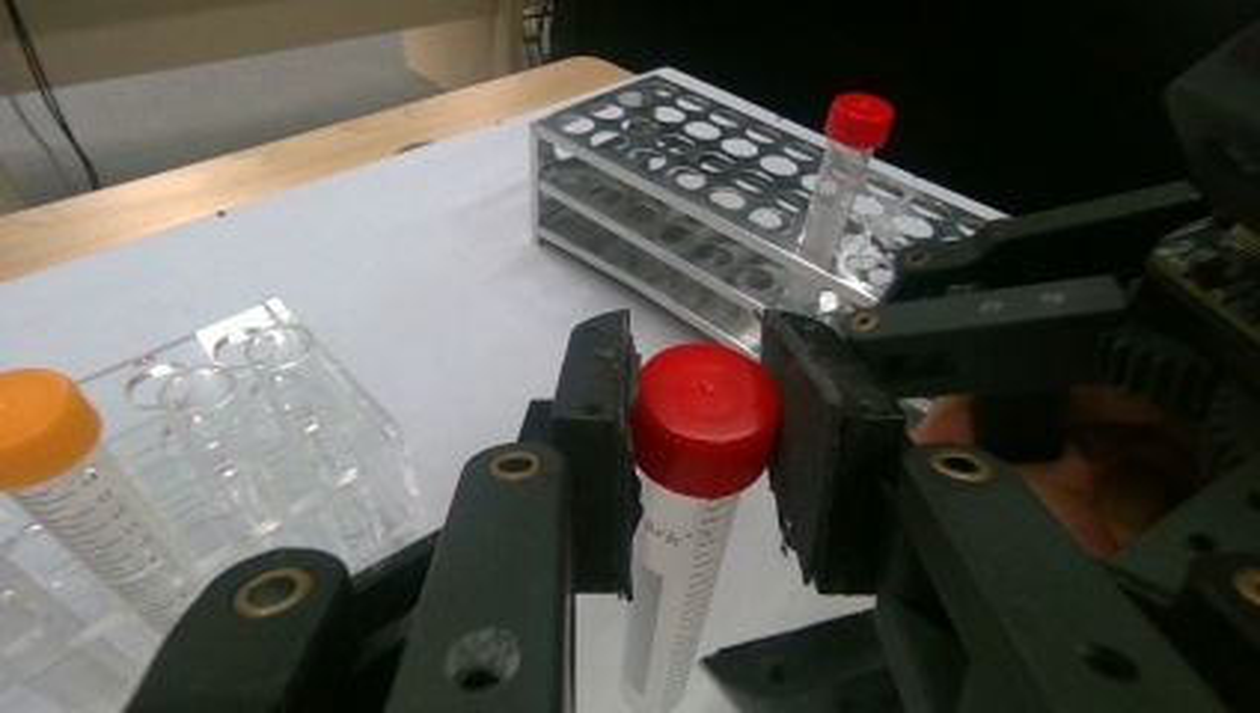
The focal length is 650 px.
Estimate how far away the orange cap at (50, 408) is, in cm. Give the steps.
Actual span ≈ 1.9 cm
Opposite edges: (50, 372), (50, 476)
Span in the image = 476 - 372 = 104 px
Depth = focal length · actual span / span in the image = 650 · 1.9 / 104 = 11.9 cm
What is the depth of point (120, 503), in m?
0.136
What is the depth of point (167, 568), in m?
0.153
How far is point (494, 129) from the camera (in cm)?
46.9
